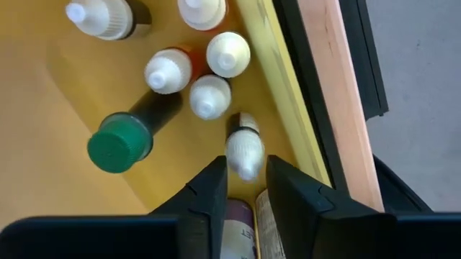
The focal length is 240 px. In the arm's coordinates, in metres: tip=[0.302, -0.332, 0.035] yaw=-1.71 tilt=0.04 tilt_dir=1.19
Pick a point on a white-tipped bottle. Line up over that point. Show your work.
White-tipped bottle: at (244, 147)
Going straight down, the gripper lands at: (251, 167)
Offset right in the image: about -0.004 m
Offset up in the image: about 0.012 m
Image right, in the arm's axes = (cos(yaw), sin(yaw)) = (cos(-1.71), sin(-1.71)) = (-0.139, -0.990)
Image up, in the arm's axes = (-sin(yaw), cos(yaw)) = (0.990, -0.139)
Move = offset right * image right + offset up * image up = -0.004 * (-0.139, -0.990) + 0.012 * (0.990, -0.139) = (0.012, 0.002) m
New position = tip + move = (0.302, -0.332) + (0.012, 0.002) = (0.314, -0.330) m
Distance to move = sqrt(0.012^2 + 0.002^2) = 0.012 m
Lined up before moving (within 0.02 m)? 0.012 < 0.02, so yes
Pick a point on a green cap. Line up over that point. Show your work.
Green cap: at (116, 147)
Going straight down, the gripper lands at: (251, 167)
Offset right in the image: about -0.046 m
Offset up in the image: about 0.023 m
Image right, in the arm's axes = (cos(yaw), sin(yaw)) = (cos(-1.71), sin(-1.71)) = (-0.139, -0.990)
Image up, in the arm's axes = (-sin(yaw), cos(yaw)) = (0.990, -0.139)
Move = offset right * image right + offset up * image up = -0.046 * (-0.139, -0.990) + 0.023 * (0.990, -0.139) = (0.029, 0.042) m
New position = tip + move = (0.302, -0.332) + (0.029, 0.042) = (0.331, -0.290) m
Distance to move = sqrt(0.029^2 + 0.042^2) = 0.051 m
Lined up before moving (within 0.02 m)? 0.051 >= 0.02, so no
